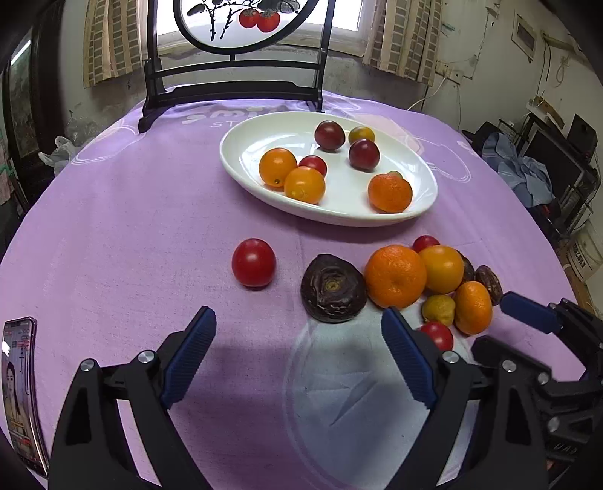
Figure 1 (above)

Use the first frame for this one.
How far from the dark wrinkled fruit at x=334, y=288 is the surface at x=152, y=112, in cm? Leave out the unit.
48.2
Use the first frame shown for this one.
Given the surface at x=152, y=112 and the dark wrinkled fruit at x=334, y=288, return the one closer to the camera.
dark wrinkled fruit at x=334, y=288
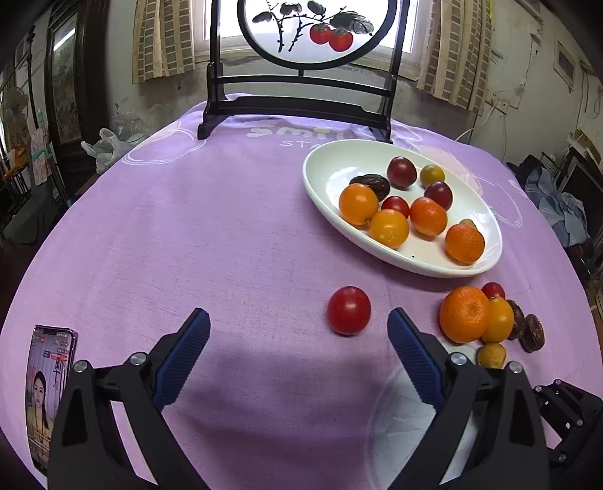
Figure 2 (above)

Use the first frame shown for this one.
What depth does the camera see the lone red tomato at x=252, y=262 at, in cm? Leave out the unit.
14.6
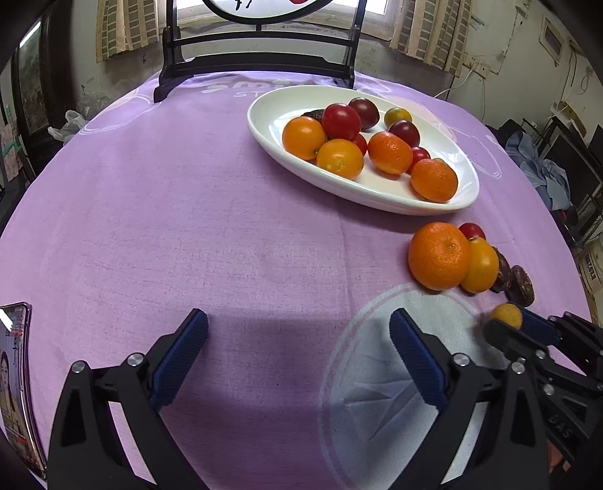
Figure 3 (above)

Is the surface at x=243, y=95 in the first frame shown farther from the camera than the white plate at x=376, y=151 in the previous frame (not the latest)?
yes
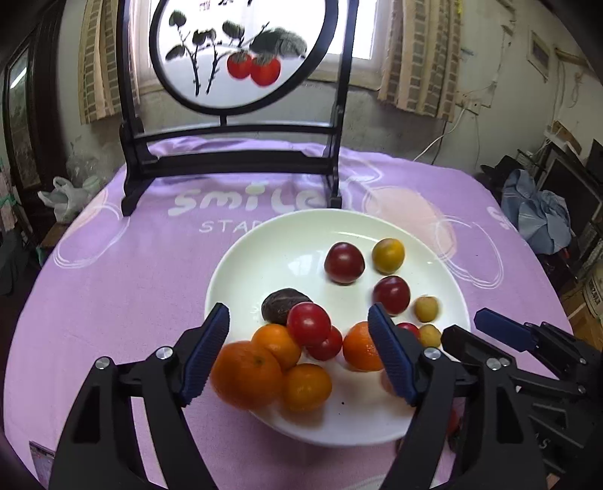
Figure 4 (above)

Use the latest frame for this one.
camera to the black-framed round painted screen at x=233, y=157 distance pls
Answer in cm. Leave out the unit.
34.2
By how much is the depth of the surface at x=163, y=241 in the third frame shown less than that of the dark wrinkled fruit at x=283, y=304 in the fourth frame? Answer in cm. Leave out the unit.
4.4
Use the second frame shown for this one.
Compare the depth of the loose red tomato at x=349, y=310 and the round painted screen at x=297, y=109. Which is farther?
round painted screen
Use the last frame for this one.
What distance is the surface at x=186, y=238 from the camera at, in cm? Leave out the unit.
27.0
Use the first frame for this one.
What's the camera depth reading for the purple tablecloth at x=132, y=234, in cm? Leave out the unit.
17.4
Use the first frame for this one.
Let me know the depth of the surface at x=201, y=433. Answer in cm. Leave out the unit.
9.3
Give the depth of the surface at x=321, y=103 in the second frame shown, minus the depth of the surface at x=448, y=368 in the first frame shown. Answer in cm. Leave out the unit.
32.3
